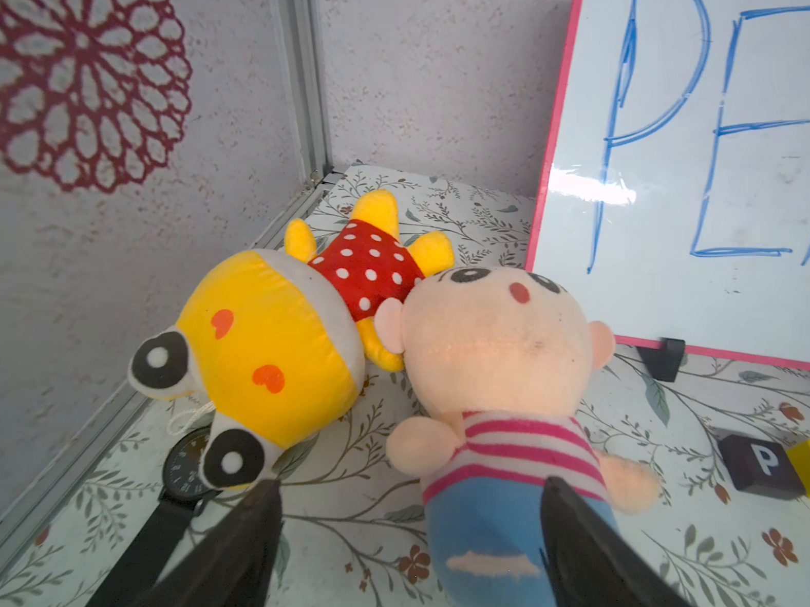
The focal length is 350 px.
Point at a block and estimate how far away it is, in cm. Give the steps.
Location: (760, 469)
Edge pixels: (757, 493), (766, 441)
Size in the image = sqrt((766 - 757)^2 + (493 - 441)^2) = 53 px
True size: about 3.3 cm
Distance = focal length * true size / size in the image = 350 * 3.3 / 53 = 21.8 cm
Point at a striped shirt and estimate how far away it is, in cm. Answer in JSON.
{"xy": [521, 448], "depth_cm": 15.0}
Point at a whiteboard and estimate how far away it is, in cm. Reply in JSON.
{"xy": [736, 227], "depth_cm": 24.2}
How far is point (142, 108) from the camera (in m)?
0.266
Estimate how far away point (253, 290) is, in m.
0.185
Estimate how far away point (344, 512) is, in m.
0.192
